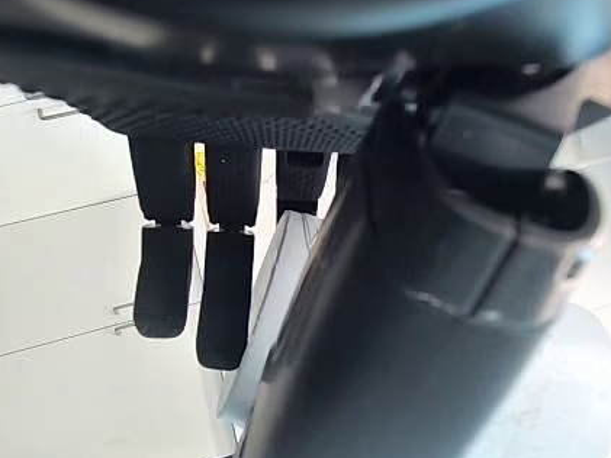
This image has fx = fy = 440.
**Estimate the distance between the camera and the surface at <209, 100>. No need to be exact.**
6 cm

**Judging by depth only, is the surface at <314, 428> nearer to the viewer than the surface at <565, 457>? True or false?**
True

**Which one's nearer, the surface at <366, 352> or the surface at <39, 444>?**
The surface at <366, 352>

**For the log: distance between the surface at <565, 457> and the surface at <286, 161>? No need to be exact.**
11 cm

**depth from camera for the surface at <170, 110>
No need to be exact.**
7 cm

**Between the surface at <170, 110> and the surface at <314, 428>, how far is it? No need to be exact.**
6 cm

